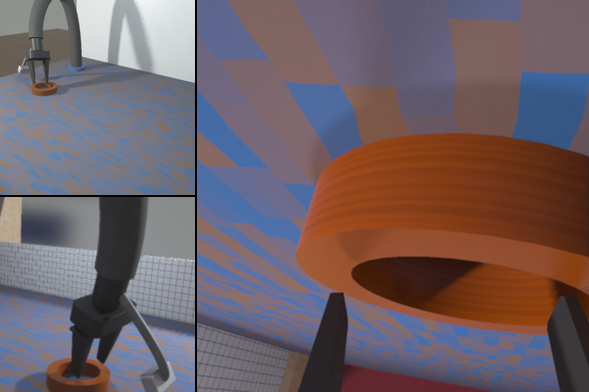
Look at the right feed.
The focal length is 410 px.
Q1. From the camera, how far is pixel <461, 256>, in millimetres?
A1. 96 millimetres

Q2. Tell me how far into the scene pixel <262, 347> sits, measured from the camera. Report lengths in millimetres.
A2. 1089 millimetres

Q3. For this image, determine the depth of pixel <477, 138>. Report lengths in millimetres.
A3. 92 millimetres

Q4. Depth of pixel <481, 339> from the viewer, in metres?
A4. 0.36 metres

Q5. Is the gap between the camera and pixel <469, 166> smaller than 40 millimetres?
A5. no

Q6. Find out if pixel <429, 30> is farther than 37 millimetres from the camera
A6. yes

